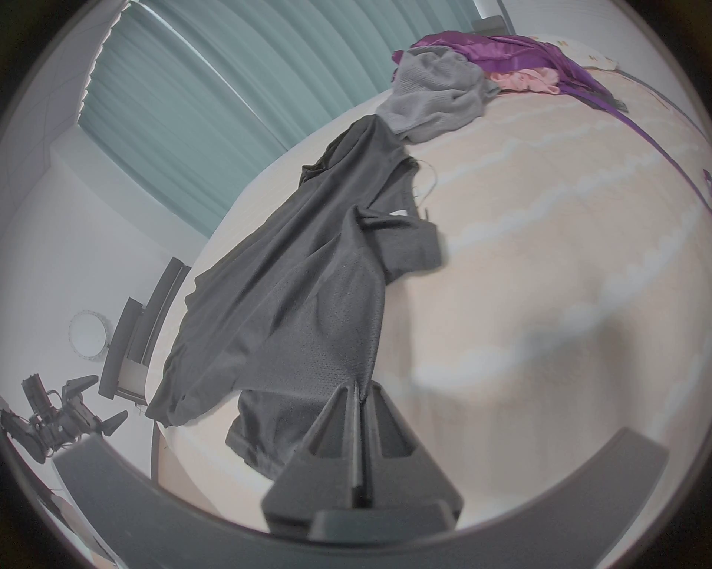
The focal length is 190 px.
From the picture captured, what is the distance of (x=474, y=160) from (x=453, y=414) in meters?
0.20

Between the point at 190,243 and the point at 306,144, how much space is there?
209.8cm

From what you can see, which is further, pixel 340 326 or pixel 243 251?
pixel 243 251

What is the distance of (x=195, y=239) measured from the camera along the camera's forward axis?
191.8cm

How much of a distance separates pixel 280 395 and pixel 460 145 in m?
0.29

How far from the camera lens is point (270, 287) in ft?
0.69

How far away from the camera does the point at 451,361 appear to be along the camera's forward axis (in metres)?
0.09

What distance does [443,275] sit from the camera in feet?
0.37

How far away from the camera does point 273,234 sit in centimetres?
27.2

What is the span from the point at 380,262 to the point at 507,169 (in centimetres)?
14.0

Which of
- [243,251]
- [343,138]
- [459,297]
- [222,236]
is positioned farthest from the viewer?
[222,236]

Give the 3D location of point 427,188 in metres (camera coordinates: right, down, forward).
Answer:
(0.066, -0.089, 0.159)

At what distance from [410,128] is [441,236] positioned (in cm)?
18.1

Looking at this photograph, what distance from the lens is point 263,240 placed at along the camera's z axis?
281mm

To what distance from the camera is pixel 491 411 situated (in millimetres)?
67

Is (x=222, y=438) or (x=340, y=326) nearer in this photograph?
(x=340, y=326)

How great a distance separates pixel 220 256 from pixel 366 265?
1.632 feet

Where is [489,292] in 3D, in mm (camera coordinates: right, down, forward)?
(74, 4, 93)

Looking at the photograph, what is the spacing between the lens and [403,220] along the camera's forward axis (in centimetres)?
13.2

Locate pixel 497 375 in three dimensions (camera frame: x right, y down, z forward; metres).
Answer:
(0.068, 0.043, 0.073)

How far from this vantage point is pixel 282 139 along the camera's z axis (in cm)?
120.9

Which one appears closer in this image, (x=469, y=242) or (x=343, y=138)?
(x=469, y=242)

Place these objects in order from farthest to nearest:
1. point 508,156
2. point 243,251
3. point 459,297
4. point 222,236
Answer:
point 222,236 → point 243,251 → point 508,156 → point 459,297
